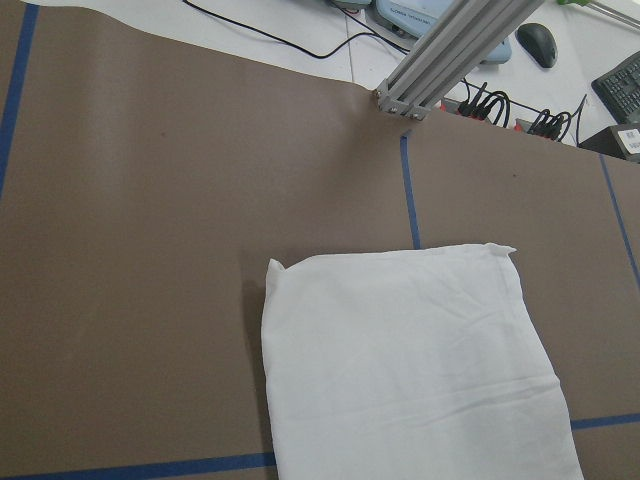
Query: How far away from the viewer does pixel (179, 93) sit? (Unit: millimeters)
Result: Close to 457 millimeters.
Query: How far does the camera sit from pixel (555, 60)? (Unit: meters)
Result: About 0.999 meters from the camera.
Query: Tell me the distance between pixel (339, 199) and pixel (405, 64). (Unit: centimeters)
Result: Straight line: 17.1 centimeters.
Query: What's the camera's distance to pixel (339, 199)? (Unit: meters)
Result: The depth is 0.496 meters.
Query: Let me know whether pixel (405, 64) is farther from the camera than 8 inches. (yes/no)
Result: yes
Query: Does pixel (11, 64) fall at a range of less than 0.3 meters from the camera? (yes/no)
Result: no
